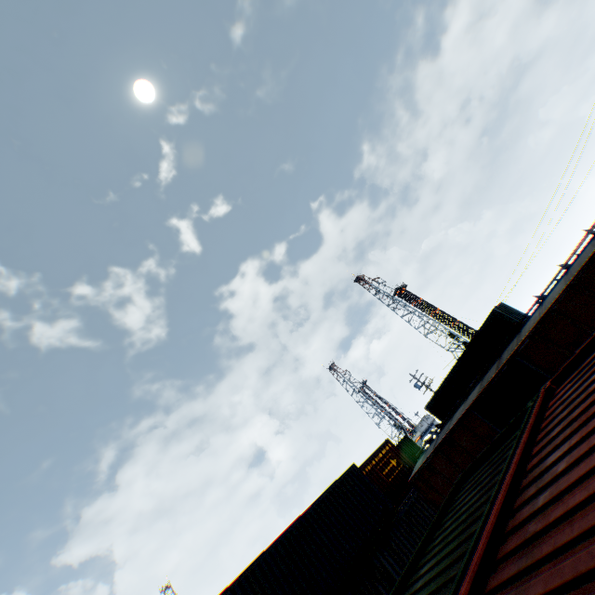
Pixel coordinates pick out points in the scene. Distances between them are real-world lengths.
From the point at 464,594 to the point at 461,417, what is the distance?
33.7ft

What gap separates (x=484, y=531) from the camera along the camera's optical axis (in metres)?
2.62

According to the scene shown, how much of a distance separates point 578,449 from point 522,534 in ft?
2.69

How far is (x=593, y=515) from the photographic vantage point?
1693 millimetres

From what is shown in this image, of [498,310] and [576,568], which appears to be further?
[498,310]

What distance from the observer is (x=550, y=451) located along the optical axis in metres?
2.98

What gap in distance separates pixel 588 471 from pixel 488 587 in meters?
1.11

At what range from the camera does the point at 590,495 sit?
1.86 m

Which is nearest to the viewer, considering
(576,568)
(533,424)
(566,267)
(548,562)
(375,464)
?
(576,568)

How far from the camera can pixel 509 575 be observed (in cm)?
205

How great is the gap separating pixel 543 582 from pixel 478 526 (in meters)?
1.36

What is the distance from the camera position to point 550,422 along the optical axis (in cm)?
366

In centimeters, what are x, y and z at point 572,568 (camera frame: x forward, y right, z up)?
(155, 143, -141)

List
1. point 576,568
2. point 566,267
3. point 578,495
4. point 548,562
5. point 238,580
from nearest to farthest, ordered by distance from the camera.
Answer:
1. point 576,568
2. point 548,562
3. point 578,495
4. point 566,267
5. point 238,580

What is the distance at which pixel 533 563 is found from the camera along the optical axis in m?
1.91

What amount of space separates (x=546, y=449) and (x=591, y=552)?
6.37 ft

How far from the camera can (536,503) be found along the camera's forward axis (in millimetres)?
2426

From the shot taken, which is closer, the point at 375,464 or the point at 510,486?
the point at 510,486

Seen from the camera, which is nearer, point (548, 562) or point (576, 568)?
point (576, 568)

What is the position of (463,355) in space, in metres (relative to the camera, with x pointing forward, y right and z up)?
(25.95, 14.48, -5.07)

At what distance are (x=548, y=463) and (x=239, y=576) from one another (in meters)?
13.4

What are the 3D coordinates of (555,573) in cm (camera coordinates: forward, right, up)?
(164, 142, -152)

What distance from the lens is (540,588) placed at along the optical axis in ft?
5.47
